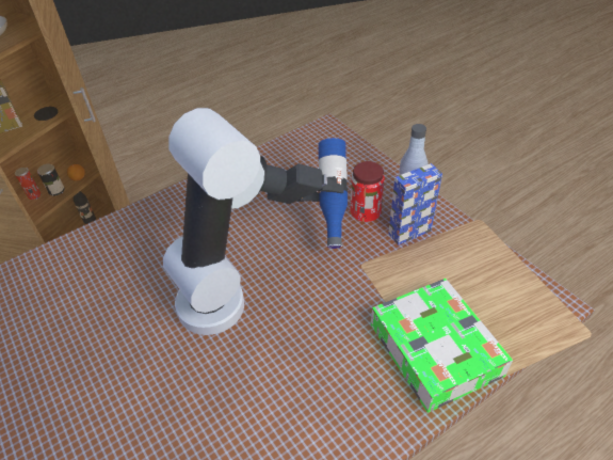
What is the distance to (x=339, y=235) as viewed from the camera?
111.0 centimetres

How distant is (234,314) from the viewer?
1.059 m

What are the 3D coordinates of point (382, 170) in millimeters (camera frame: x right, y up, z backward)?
(166, 132, -1191)

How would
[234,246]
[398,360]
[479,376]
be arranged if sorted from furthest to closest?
[234,246] → [398,360] → [479,376]

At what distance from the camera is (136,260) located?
1.206 m

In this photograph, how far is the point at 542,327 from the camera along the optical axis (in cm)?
105.3

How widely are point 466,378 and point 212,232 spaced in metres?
0.500

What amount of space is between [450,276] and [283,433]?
482mm

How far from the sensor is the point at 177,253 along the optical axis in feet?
3.281

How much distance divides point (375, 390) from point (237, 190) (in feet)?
1.438

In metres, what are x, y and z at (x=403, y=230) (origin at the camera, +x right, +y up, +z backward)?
(0.211, 0.000, -1.182)

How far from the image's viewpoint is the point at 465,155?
2.778 m

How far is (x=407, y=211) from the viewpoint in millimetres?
1145

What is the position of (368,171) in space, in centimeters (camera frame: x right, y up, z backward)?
(13.5, 12.9, -119.0)

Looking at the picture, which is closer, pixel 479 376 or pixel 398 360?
pixel 479 376

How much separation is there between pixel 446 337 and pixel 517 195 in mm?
1784

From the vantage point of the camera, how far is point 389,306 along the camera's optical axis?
3.360ft

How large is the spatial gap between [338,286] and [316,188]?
0.736 ft

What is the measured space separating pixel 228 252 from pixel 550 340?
0.684 meters

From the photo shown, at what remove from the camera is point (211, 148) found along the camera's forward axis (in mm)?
807

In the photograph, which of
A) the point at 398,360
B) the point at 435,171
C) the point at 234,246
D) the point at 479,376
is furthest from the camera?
the point at 234,246

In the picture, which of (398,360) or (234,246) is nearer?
(398,360)
